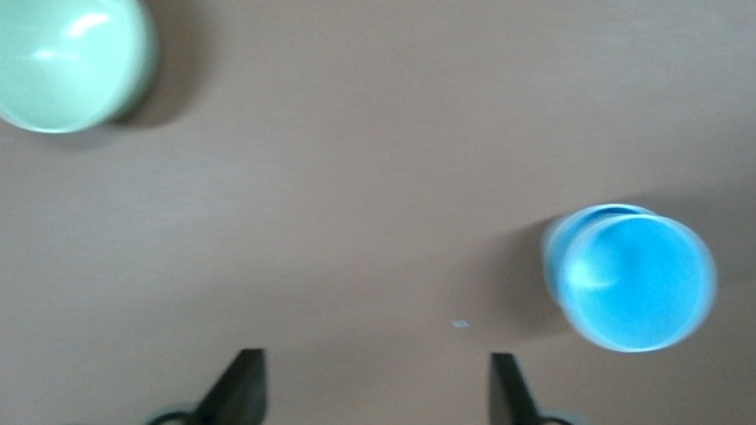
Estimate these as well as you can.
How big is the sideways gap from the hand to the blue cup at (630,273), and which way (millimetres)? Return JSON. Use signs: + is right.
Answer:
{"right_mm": 164}
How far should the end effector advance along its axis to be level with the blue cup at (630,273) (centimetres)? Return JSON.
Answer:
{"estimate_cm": 19.0}
